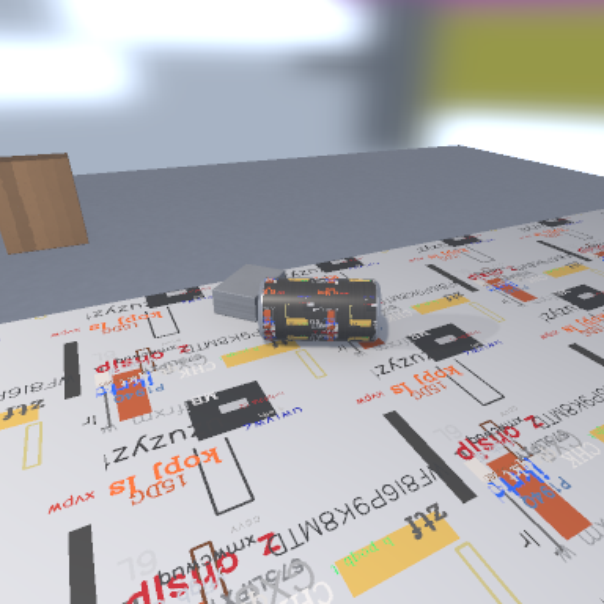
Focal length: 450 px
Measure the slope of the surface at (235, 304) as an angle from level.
approximately 90 deg

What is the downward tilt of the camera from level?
approximately 28 deg

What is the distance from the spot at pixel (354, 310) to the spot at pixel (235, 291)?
approximately 0.15 metres

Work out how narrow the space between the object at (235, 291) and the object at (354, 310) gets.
approximately 0.01 metres

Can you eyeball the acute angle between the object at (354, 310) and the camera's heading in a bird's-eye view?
approximately 87 deg

